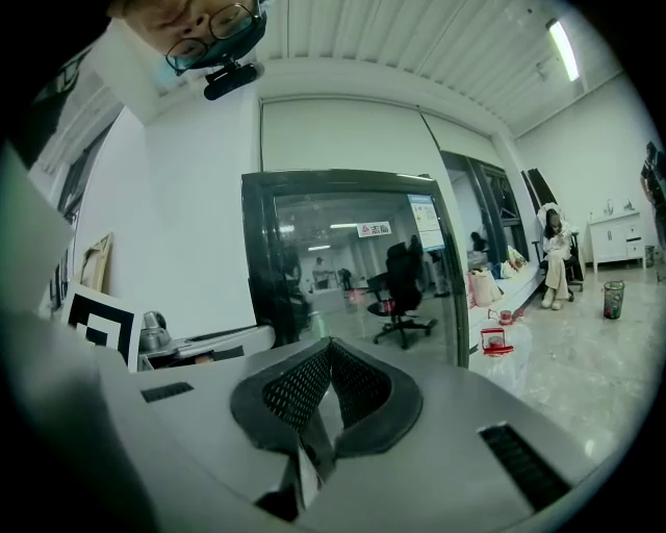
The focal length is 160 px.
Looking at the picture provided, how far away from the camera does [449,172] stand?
5.407ft

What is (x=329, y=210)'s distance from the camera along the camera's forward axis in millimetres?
242

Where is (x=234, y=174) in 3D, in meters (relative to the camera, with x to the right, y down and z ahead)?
(-0.620, -0.558, 0.814)

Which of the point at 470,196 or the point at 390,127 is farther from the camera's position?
the point at 470,196

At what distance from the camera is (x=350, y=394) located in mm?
82

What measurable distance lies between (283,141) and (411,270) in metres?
1.403

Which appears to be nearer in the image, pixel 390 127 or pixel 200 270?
pixel 200 270

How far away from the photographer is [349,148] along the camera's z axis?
1155mm

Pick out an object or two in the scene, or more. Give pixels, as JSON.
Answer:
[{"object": "glass door", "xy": [354, 260]}]

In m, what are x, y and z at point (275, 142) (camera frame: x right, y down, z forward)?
(-0.476, -0.989, 1.052)

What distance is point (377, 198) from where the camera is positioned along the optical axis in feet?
0.880

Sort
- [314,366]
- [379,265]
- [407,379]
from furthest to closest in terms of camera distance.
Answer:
[379,265], [314,366], [407,379]

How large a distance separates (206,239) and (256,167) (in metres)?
0.597

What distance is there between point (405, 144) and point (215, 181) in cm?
169.6

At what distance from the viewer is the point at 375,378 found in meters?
0.069

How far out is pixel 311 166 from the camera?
107.8 cm

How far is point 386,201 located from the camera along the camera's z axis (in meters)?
0.272

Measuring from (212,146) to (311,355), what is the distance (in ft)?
4.709
